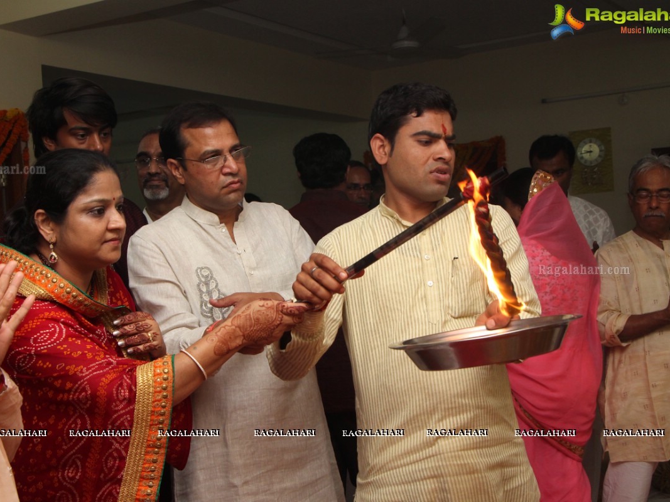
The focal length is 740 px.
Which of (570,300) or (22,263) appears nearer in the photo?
(22,263)

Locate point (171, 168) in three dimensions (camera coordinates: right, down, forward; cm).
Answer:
(-52, -26, 235)

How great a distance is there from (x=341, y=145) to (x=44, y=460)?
82.8 inches

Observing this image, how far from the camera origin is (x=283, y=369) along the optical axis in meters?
1.94

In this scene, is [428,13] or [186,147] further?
[428,13]

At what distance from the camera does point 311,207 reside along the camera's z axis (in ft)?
10.7

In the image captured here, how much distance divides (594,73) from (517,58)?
870mm

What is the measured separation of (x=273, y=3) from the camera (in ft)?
20.6

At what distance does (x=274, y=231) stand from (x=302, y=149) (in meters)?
1.18

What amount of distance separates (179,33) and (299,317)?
5.57 metres

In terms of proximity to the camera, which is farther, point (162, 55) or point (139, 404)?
point (162, 55)

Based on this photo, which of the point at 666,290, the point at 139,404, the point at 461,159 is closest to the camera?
the point at 139,404

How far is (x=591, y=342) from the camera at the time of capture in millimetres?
2981

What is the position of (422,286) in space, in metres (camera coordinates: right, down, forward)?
(0.23, 0.09, 1.96)

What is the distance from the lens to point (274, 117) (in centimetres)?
953

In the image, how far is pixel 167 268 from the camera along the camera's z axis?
7.00 ft

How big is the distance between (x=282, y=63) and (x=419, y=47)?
2510 mm

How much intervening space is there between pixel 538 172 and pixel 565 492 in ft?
4.33

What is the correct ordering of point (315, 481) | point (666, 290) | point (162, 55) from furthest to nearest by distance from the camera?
point (162, 55) → point (666, 290) → point (315, 481)

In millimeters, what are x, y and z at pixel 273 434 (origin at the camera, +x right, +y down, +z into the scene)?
(-178, 530, 2128)

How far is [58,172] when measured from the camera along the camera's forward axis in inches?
78.4

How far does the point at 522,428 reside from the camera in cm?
287

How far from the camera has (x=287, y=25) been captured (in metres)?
7.01
